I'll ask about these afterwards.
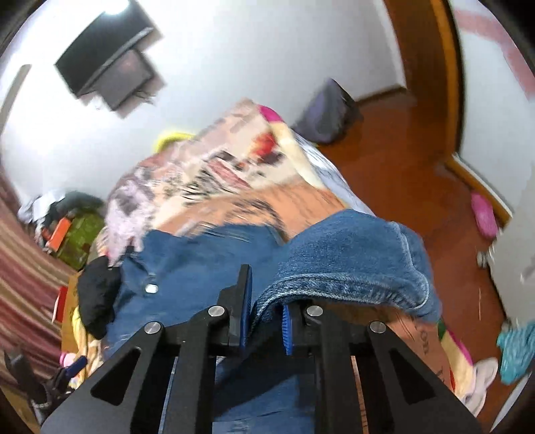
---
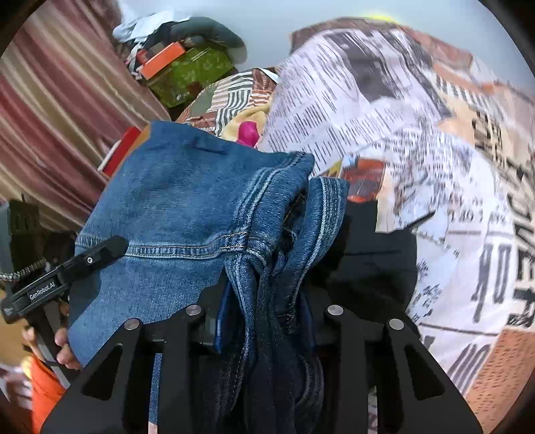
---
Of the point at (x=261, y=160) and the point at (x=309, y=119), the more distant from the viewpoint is the point at (x=309, y=119).
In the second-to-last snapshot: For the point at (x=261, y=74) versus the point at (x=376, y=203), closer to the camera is the point at (x=376, y=203).
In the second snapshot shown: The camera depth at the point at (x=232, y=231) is eleven centimetres.
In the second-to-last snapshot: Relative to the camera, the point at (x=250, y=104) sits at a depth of seventy centimetres.
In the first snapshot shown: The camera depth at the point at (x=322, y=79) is one hundred twenty-six centimetres.
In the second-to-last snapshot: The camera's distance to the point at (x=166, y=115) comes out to one hundred twenty centimetres.
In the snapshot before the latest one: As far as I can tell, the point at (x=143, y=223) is forty-nine centimetres from the camera.
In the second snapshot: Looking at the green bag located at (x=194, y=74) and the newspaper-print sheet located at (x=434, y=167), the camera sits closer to the newspaper-print sheet.
